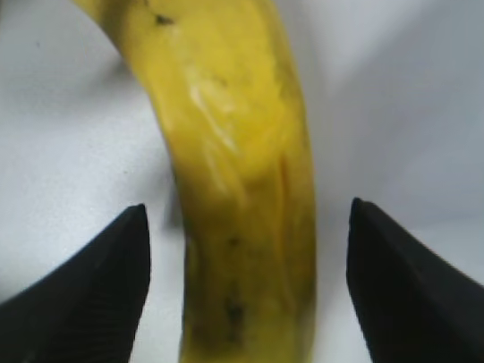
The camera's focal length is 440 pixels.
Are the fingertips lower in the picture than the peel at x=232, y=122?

Yes.

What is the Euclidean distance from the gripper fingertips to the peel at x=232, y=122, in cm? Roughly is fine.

Looks like 4 cm.

